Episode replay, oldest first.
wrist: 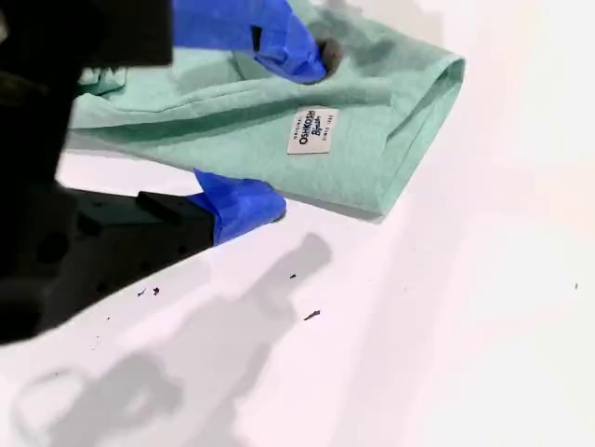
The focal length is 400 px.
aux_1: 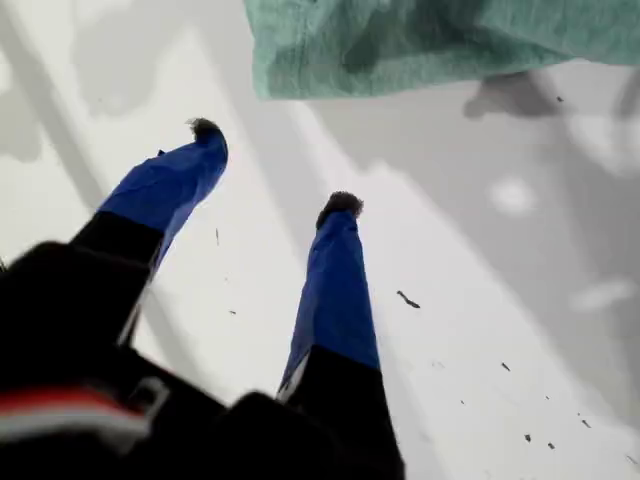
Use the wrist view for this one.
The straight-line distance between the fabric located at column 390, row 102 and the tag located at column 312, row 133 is 3 centimetres.
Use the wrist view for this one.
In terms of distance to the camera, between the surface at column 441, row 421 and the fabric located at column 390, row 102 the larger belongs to the fabric located at column 390, row 102.
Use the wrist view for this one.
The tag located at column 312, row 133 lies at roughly 17 centimetres from the camera.
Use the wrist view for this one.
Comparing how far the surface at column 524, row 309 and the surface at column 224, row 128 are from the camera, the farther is the surface at column 224, row 128.
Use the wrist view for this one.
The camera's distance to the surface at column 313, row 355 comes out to 15 centimetres.
